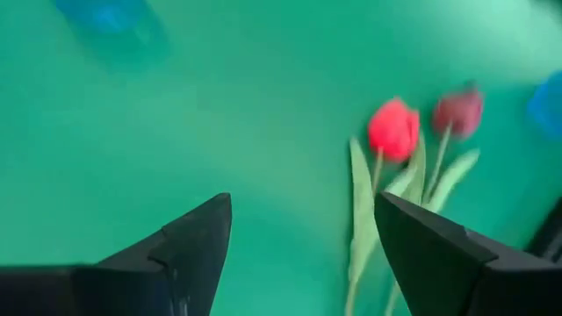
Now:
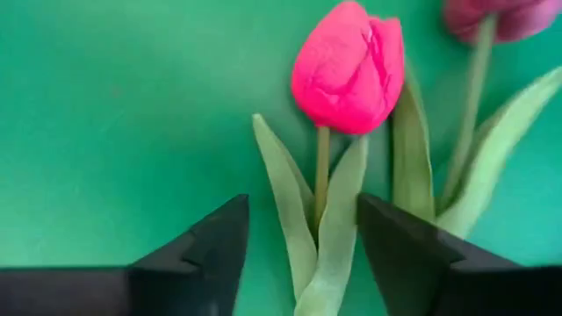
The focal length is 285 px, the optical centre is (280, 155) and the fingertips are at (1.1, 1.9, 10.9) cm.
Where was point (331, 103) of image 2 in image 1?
[387, 139]
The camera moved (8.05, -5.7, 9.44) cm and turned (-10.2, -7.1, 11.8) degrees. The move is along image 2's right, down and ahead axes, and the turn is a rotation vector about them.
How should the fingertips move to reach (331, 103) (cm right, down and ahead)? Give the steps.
Same point in image 1: (387, 139)
Lens distortion: small
Corrected for the turn = (387, 139) rotated by (10.2, 7.1, -11.8) degrees = (422, 57)
Parallax in x = 422 - 331 = 91 px
Pixels from centre = 422 - 280 = 142 px
Depth = (focal length * move right - pixels from centre * move ahead) / parallax = (285 * 8.05 - 142 * 9.44) / 91 = (2294.25 - 1340.48) / 91 = 953.77 / 91 = 10.5 cm
Right of the camera = (x - centre x) * depth / focal length = (331 - 280) * 10.5 / 285 = 1.9 cm
Down from the camera = (y - centre y) * depth / focal length = (103 - 155) * 10.5 / 285 = -1.9 cm
Offset = (right, down, depth) - fingertips = (1.9, -1.9, 10.5) - (1.1, 1.9, 10.9) = (0.8, -3.8, -0.4) cm
Between the fingers? no
